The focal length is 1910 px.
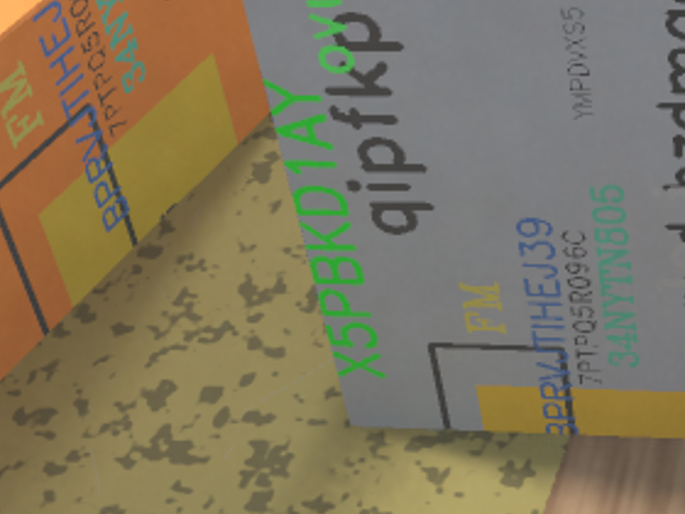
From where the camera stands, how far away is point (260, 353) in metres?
0.449

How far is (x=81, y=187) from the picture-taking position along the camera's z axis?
46.0 cm

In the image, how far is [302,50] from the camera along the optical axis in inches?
13.97

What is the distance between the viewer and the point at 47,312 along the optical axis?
1.520ft

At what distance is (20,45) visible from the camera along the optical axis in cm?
43.0
